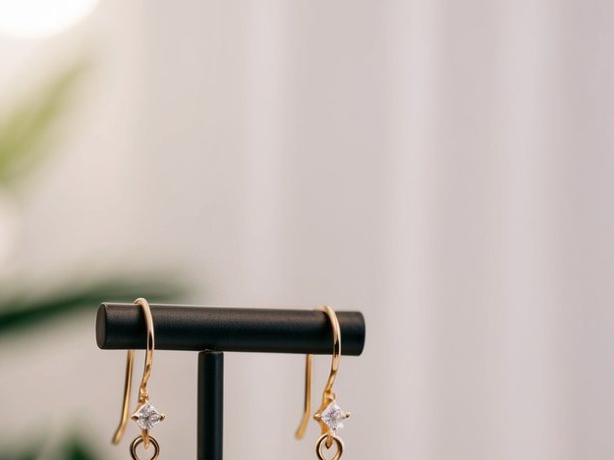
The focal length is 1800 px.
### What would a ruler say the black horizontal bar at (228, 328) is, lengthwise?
2.9 centimetres.

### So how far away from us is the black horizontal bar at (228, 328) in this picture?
19.8 centimetres.

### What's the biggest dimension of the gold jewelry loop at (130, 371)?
1.6 centimetres.

